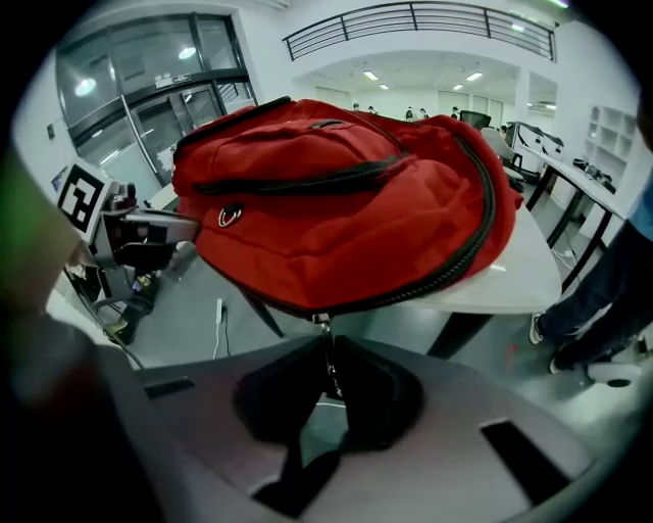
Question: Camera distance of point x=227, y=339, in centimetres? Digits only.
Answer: 86.8

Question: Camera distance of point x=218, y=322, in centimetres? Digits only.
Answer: 94.7

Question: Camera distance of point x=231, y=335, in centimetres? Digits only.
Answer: 88.1

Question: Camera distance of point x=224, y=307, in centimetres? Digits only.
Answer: 101.1

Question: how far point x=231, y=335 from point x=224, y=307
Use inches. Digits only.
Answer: 9.3

